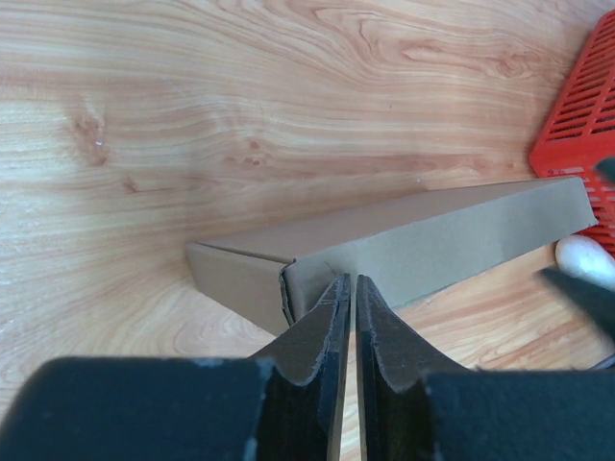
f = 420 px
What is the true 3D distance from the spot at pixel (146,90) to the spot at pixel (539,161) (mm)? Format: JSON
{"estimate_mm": 361}

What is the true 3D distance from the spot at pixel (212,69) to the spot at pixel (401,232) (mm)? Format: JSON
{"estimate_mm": 170}

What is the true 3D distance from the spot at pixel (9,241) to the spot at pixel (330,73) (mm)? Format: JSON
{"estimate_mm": 218}

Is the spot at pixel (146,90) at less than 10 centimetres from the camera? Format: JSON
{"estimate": false}

